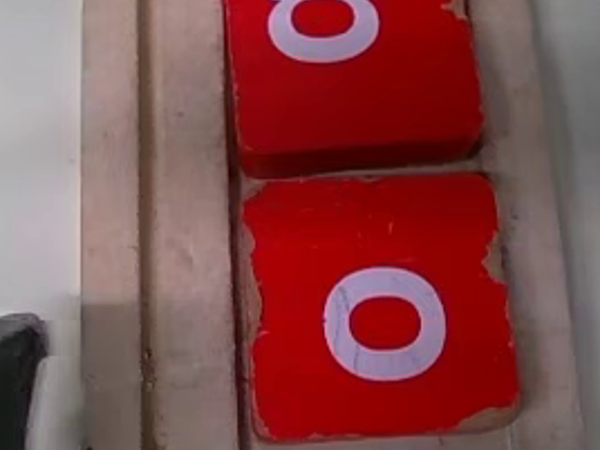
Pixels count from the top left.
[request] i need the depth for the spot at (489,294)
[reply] 11.0cm
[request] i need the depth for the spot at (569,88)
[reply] 13.8cm
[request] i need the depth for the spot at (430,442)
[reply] 11.5cm
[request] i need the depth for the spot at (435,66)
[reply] 11.9cm
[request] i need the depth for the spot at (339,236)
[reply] 11.3cm
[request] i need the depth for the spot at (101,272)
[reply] 12.3cm
